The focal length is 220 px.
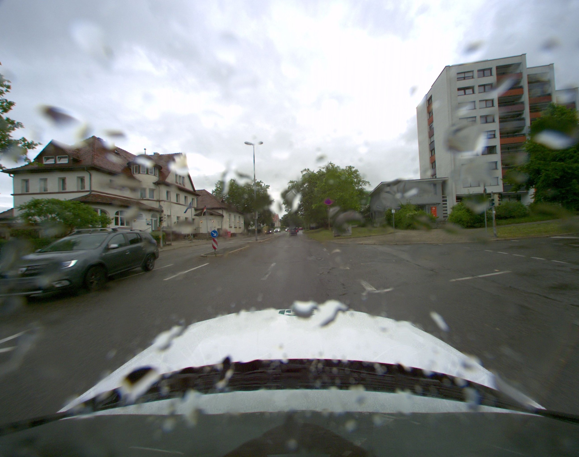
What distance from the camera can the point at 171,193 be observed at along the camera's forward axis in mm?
31758

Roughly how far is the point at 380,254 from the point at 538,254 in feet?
20.6

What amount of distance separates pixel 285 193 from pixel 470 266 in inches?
1522

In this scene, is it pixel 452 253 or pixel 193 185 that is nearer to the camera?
pixel 452 253

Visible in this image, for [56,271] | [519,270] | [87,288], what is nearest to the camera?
[56,271]

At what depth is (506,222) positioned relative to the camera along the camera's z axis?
24.4m

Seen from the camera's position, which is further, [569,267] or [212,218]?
[212,218]

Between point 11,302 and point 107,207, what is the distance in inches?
874

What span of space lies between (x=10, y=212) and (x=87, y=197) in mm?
12861

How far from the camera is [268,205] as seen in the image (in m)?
54.5

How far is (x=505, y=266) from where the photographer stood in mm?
7282

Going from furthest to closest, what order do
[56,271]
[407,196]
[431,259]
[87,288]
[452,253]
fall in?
1. [407,196]
2. [452,253]
3. [431,259]
4. [87,288]
5. [56,271]

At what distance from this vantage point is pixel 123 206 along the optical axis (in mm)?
23489

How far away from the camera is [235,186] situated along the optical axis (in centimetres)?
5235

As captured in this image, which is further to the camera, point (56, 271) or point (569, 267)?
point (569, 267)

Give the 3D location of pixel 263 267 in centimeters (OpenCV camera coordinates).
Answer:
(-117, 154, 845)

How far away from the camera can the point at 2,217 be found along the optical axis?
24043mm

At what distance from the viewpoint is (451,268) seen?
731 cm

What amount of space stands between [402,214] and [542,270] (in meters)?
26.6

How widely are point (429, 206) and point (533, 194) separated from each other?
778 inches

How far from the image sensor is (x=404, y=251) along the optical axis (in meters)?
11.8

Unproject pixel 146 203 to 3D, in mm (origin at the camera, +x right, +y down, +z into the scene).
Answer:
(-19452, -3119, 28606)

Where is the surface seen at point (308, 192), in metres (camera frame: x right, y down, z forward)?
(3.00, -6.85, 43.62)
